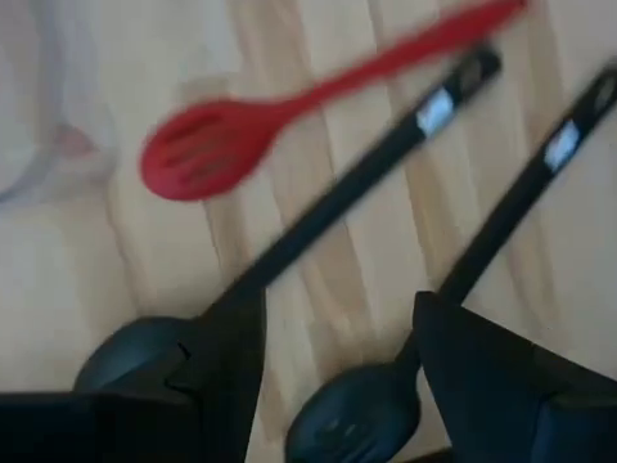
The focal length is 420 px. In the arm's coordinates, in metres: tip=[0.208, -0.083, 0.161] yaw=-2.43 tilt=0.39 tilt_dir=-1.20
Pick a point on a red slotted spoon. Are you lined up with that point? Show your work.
Red slotted spoon: pixel (199, 154)
Going straight down, the gripper lands at: (289, 270)
Offset right in the image: about -0.053 m
Offset up in the image: about 0.069 m
Image right, in the arm's axes = (cos(yaw), sin(yaw)) = (cos(-2.43), sin(-2.43)) = (-0.757, -0.653)
Image up, in the arm's axes = (-sin(yaw), cos(yaw)) = (0.653, -0.757)
Move = offset right * image right + offset up * image up = -0.053 * (-0.757, -0.653) + 0.069 * (0.653, -0.757) = (0.085, -0.018) m
Target = tip + move = (0.208, -0.083) + (0.085, -0.018) = (0.293, -0.101) m
Distance to move = sqrt(0.085^2 + (-0.018)^2) = 0.087 m
Lined up (within 0.02 m)? 0.087 >= 0.02, so no
